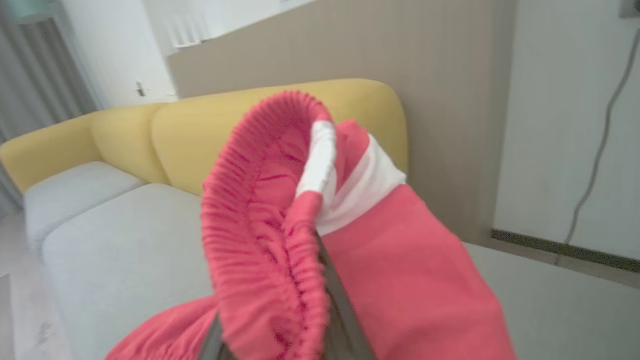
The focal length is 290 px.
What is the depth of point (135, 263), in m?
0.79
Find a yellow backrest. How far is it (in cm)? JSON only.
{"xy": [195, 122], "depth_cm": 106.3}
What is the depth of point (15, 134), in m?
2.58
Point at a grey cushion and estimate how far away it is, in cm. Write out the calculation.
Pixel: (90, 184)
Opposite edges: (26, 225), (114, 167)
Size in pixels = sqrt((114 - 26)^2 + (225 - 167)^2) = 105 px
Physical size ≈ 58.6 cm
Distance = focal length * physical size / size in pixels = 290 * 58.6 / 105 = 161.8 cm
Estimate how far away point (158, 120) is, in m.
1.33
